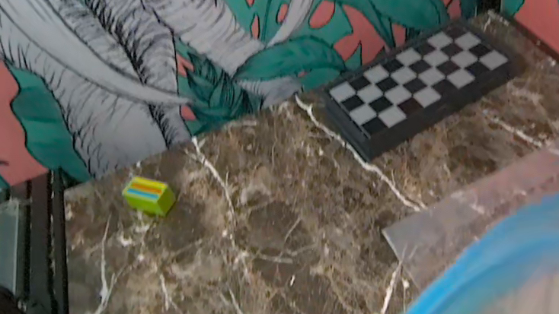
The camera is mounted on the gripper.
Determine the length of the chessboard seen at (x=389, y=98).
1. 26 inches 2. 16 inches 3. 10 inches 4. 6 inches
3
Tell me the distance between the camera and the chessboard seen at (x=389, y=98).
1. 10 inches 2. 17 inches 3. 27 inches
3
